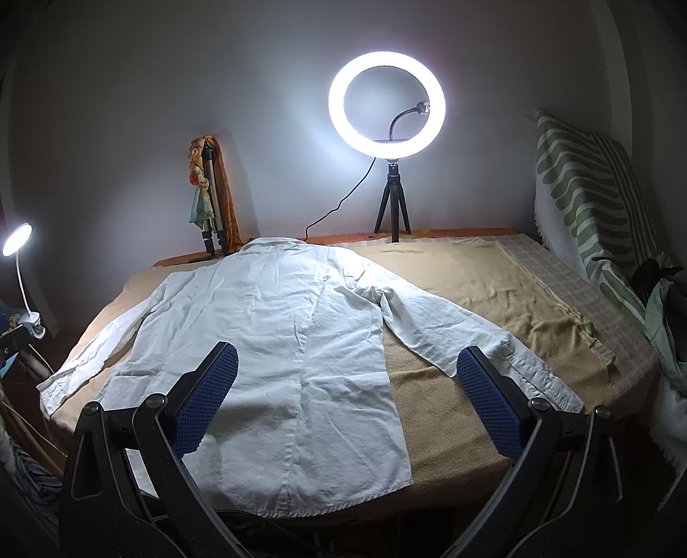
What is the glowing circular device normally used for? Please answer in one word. Lighting
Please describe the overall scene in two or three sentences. A white long-sleeved shirt is spread out on a surface covered with a tan cloth, with two gripper fingers in the foreground. Behind it, a bright ring-shaped lamp stands on a tripod near a plain wall, and a smaller lamp shines at the left. A green and white striped fabric is draped at the right.
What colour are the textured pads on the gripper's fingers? The textured pads on the gripper's fingers are blue.
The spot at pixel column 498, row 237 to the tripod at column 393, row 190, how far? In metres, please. 0.31 m
